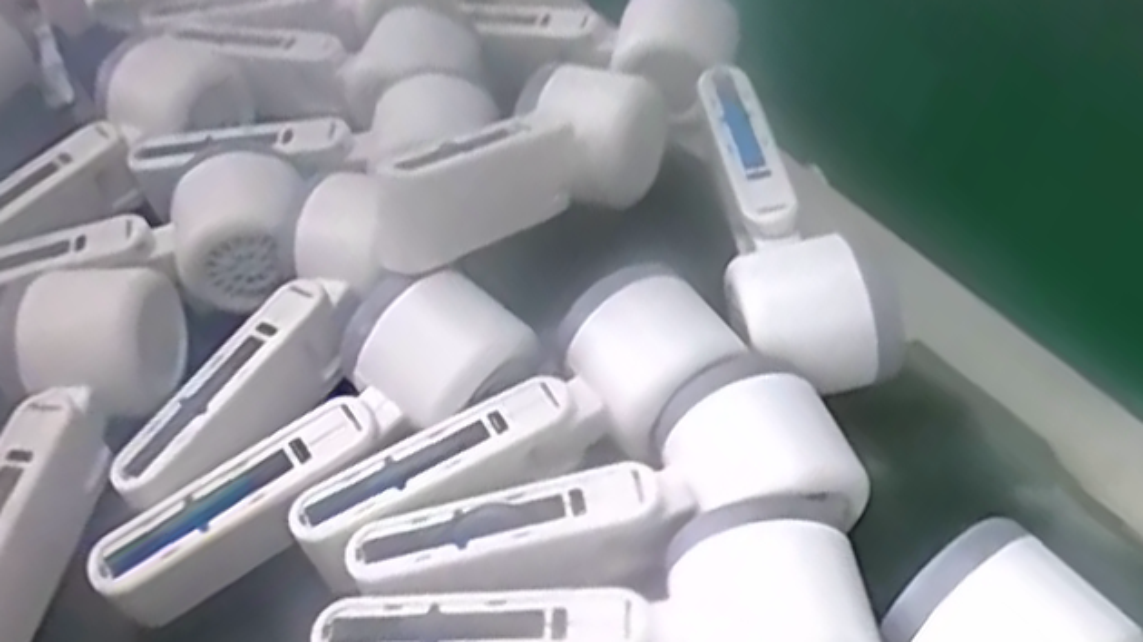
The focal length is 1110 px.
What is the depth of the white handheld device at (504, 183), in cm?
45.3
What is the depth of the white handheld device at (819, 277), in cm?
45.1
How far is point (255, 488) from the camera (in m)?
0.36
